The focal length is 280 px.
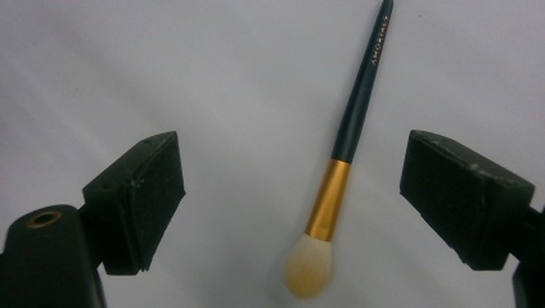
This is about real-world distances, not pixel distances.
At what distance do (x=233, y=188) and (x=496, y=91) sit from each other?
0.539ft

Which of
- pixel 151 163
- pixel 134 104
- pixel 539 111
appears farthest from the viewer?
pixel 134 104

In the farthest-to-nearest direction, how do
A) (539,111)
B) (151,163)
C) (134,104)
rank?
(134,104), (539,111), (151,163)

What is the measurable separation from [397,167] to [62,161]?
230 millimetres

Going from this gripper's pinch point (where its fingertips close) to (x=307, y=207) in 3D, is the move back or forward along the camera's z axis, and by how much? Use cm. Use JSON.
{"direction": "forward", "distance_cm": 5.8}

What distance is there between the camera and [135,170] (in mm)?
63

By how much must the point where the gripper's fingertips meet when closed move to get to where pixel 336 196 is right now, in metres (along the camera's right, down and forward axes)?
(0.027, 0.018, 0.046)

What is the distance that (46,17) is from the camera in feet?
0.698

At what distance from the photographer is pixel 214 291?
17.6cm

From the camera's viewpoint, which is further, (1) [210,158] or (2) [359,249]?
(1) [210,158]

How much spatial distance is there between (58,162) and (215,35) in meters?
0.147

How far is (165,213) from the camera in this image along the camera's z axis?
3.02 inches

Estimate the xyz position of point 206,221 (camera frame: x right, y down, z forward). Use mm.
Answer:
(-43, 44, 181)

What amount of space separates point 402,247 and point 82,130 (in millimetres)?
227

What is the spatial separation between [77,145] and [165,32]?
103mm

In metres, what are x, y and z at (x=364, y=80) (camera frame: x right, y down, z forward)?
(0.054, -0.043, 0.162)

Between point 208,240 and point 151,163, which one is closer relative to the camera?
point 151,163

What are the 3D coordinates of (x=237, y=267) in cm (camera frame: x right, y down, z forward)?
(-2.2, 7.2, 17.5)

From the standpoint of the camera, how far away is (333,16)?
177mm

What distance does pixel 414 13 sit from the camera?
16.9cm

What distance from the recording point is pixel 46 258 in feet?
0.153

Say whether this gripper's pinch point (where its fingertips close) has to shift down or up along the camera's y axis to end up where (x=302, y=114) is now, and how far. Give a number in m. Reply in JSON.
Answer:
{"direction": "up", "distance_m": 0.031}

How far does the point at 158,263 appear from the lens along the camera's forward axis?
184mm

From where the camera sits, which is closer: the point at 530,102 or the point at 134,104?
the point at 530,102

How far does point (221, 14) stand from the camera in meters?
0.190

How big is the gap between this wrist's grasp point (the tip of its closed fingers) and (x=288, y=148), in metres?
0.064

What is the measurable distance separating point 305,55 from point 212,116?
2.82 inches
